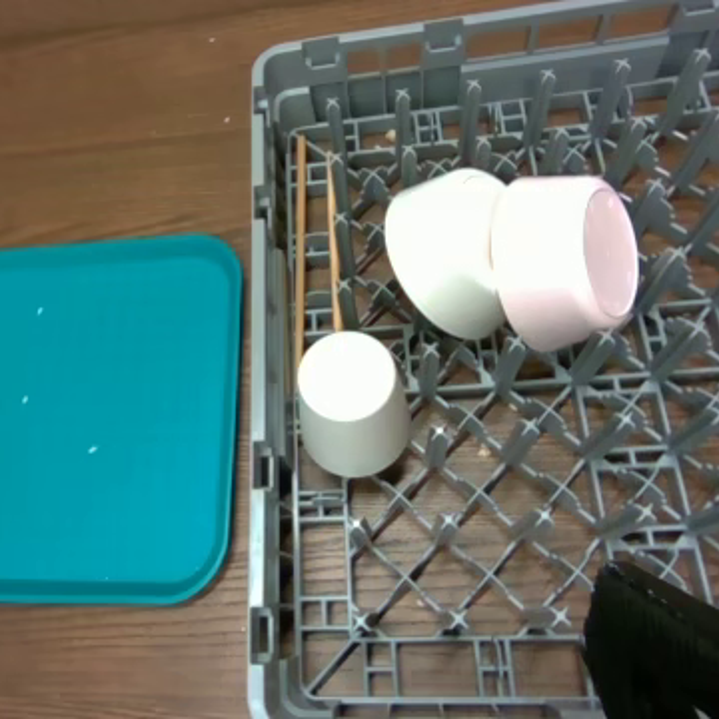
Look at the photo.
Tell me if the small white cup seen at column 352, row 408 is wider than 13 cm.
No.

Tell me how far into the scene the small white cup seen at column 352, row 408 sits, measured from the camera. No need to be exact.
36 cm.

